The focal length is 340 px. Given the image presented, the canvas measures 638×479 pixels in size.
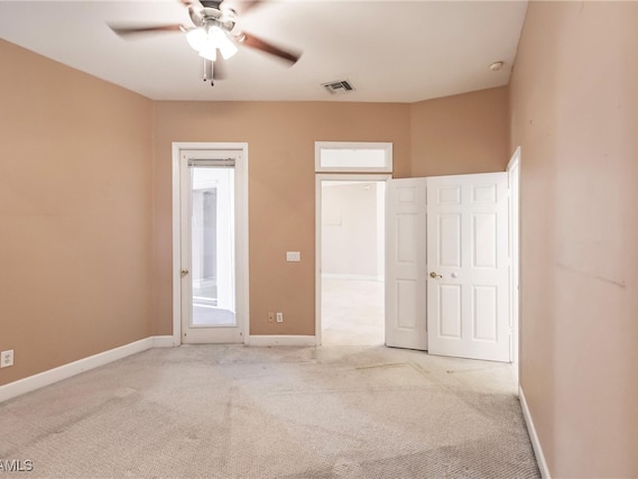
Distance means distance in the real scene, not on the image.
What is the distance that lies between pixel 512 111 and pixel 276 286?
3.16 metres

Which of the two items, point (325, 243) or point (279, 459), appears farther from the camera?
point (325, 243)

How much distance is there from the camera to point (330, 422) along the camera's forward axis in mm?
2500

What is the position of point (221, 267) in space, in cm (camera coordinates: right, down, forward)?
(-127, 37, 443)

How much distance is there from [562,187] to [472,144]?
8.64ft

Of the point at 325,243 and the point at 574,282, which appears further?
the point at 325,243

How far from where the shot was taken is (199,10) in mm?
2199

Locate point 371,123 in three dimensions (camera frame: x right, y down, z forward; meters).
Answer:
(0.66, -1.44, 4.27)

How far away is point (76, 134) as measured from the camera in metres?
3.40

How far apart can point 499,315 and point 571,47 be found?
2922 mm

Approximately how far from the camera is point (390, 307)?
4213 millimetres

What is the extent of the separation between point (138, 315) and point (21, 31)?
2.93 m

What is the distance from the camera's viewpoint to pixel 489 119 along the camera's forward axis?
391 centimetres

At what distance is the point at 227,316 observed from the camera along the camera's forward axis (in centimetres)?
440

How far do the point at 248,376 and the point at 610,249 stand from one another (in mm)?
3064

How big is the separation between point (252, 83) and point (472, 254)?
3.08 meters

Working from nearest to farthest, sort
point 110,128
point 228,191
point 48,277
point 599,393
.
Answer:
1. point 599,393
2. point 48,277
3. point 110,128
4. point 228,191

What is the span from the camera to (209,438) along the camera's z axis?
2.29 metres

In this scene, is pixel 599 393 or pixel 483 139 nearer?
pixel 599 393

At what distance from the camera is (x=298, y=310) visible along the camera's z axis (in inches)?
168

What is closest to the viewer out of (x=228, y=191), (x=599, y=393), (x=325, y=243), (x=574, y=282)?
(x=599, y=393)

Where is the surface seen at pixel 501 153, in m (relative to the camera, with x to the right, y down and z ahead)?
(2.06, -0.97, 3.88)

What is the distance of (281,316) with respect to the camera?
4.27 m
